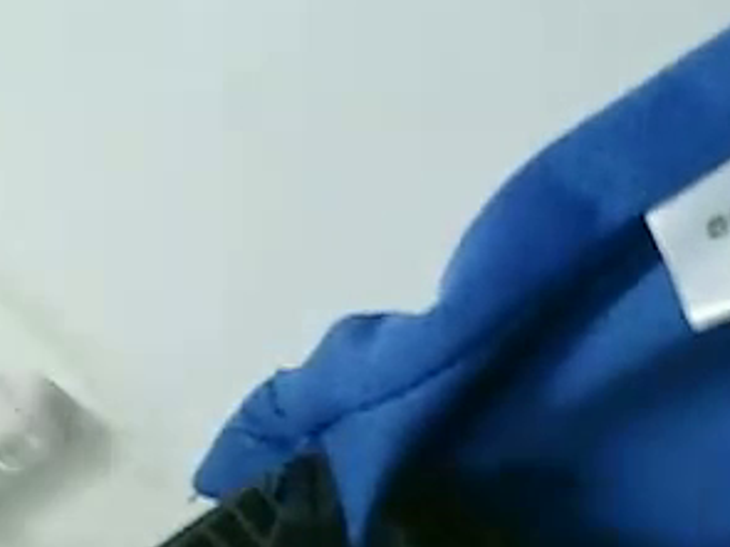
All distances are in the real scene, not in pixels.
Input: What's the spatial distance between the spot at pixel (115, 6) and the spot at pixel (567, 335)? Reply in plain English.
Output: Straight line: 45.9 cm.
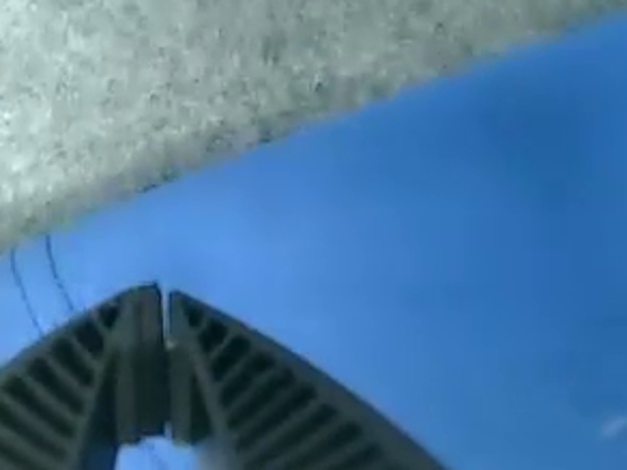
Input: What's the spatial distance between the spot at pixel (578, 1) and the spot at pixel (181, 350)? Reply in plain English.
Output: Straight line: 10.3 cm.
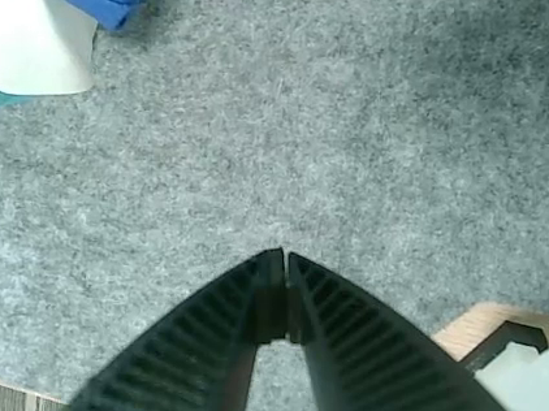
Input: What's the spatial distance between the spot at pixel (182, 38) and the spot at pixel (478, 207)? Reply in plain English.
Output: Straight line: 11.8 cm.
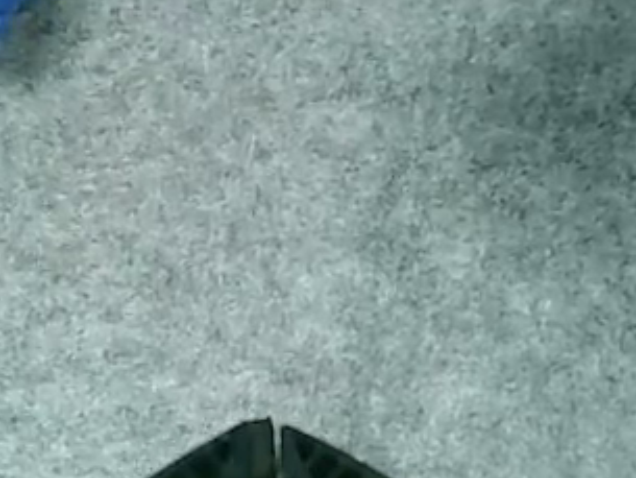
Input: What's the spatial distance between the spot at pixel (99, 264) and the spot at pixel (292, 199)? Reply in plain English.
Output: Straight line: 4.7 cm.
